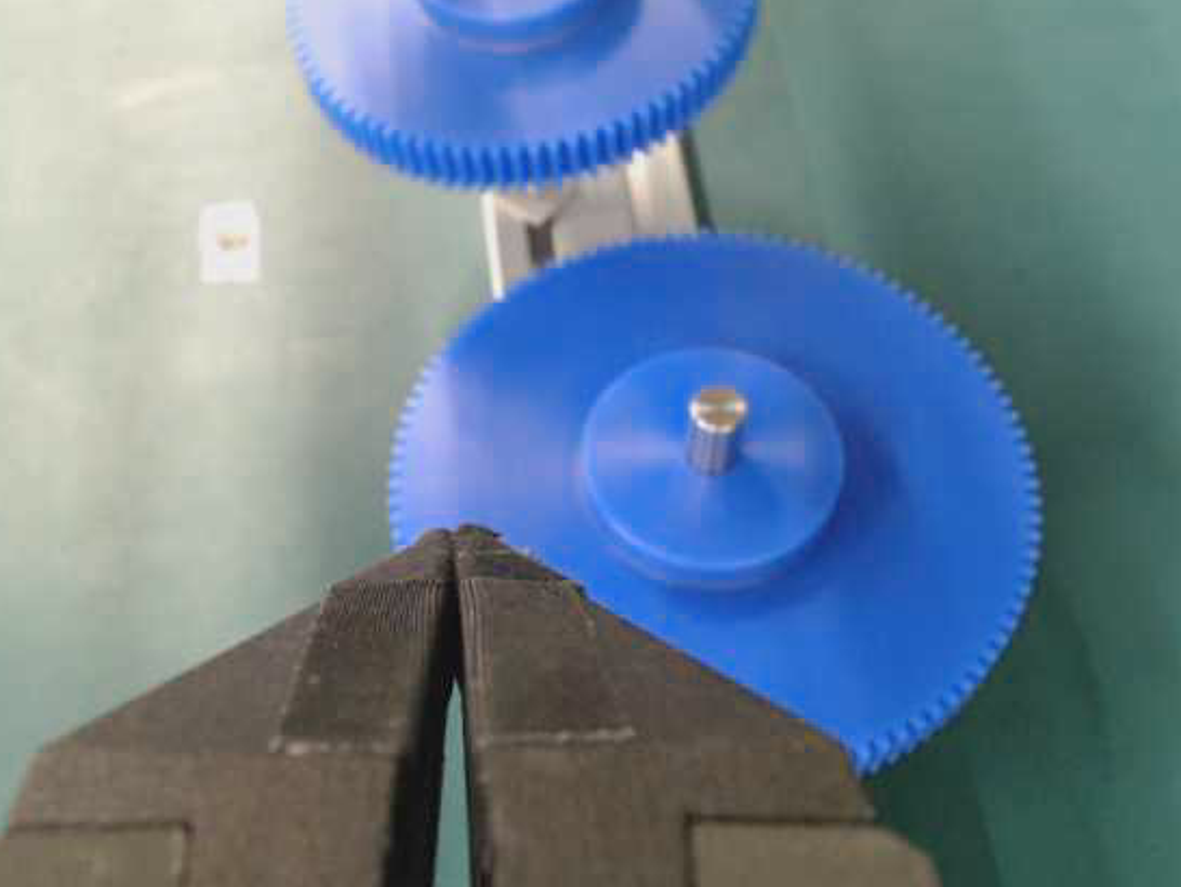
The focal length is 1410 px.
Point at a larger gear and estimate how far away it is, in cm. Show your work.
Location: (851, 570)
Opposite edges: (467, 326), (1025, 599)
Size in the image = sqrt((1025 - 467)**2 + (599 - 326)**2) = 621 px
Real size ~ 14.7 cm
Distance = focal length * real size / size in the image = 1410 * 14.7 / 621 = 33.4 cm
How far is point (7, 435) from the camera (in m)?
0.415
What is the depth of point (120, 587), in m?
0.388
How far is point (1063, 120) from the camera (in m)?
0.447
